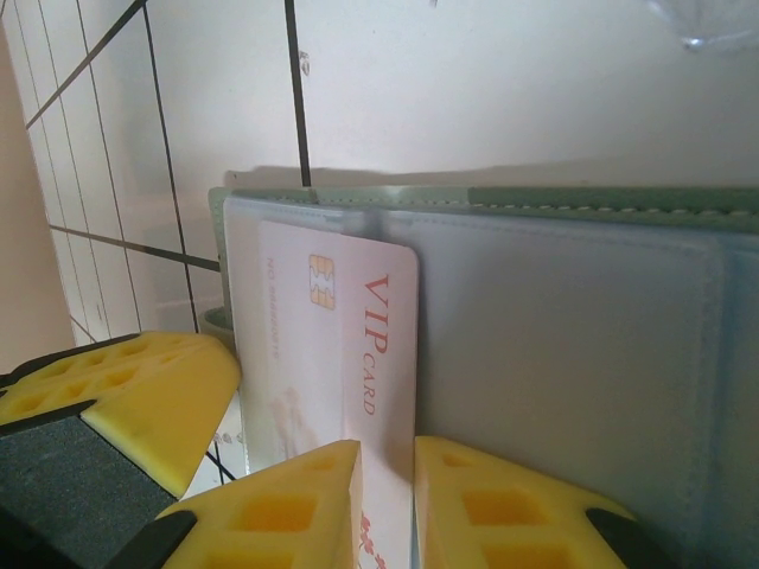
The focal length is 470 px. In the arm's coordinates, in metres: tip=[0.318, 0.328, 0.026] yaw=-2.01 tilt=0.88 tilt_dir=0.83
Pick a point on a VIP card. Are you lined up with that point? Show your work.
VIP card: at (338, 344)
Spot straight below the gripper: (395, 459)
Error right in the image ≈ -0.016 m
Error up in the image ≈ 0.020 m
Image right, in the arm's axes = (cos(yaw), sin(yaw)) = (cos(-2.01), sin(-2.01)) = (-0.425, -0.905)
Image up, in the arm's axes = (-sin(yaw), cos(yaw)) = (0.905, -0.425)
Move = error right × image right + error up × image up = -0.016 × (-0.425, -0.905) + 0.020 × (0.905, -0.425) = (0.025, 0.006) m
Target = tip + move = (0.318, 0.328) + (0.025, 0.006) = (0.343, 0.334) m
Length of the move = √(0.025² + 0.006²) = 0.026 m
Lined up (within 0.02 m)? 0.026 ≥ 0.02, so no
